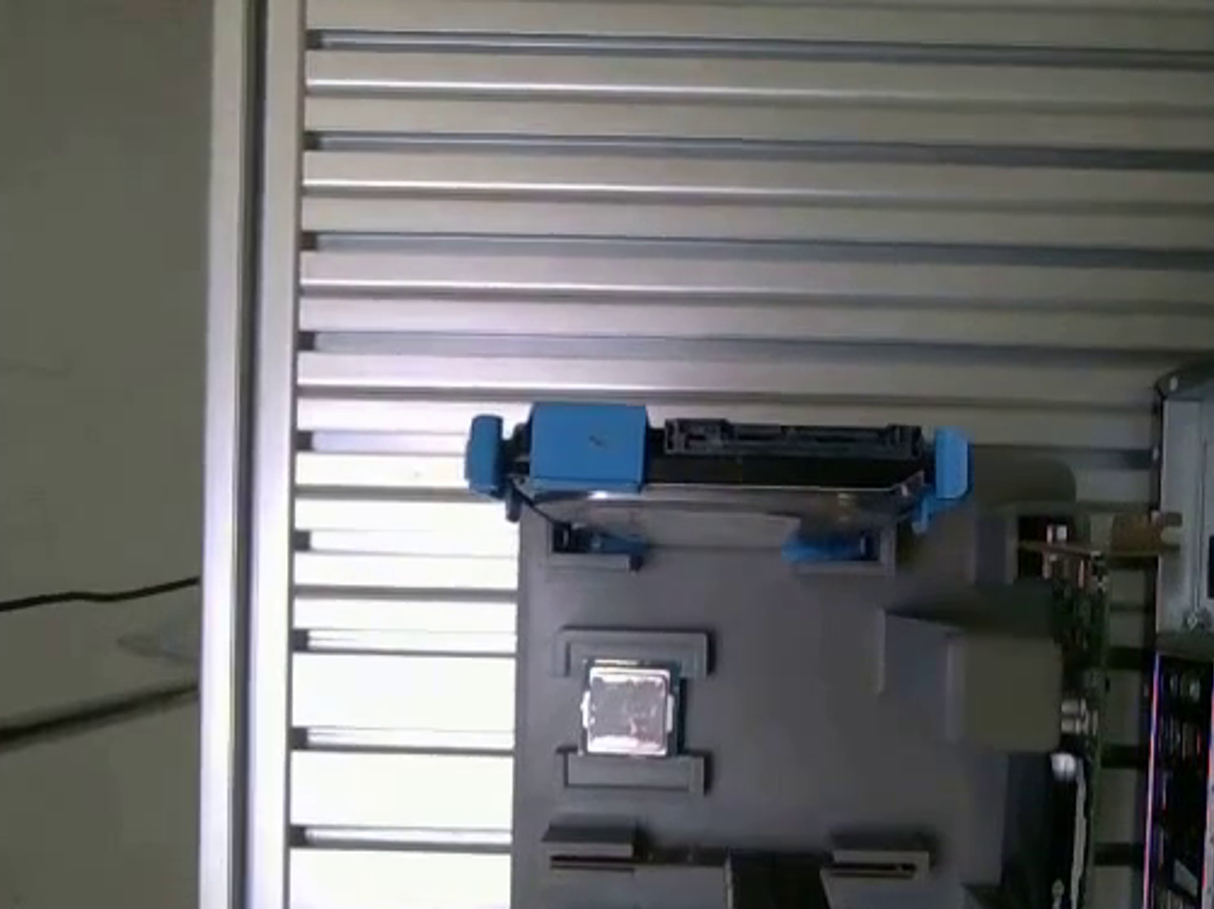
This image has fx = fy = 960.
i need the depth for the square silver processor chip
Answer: approx. 361 mm
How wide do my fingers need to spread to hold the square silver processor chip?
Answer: approx. 35 mm
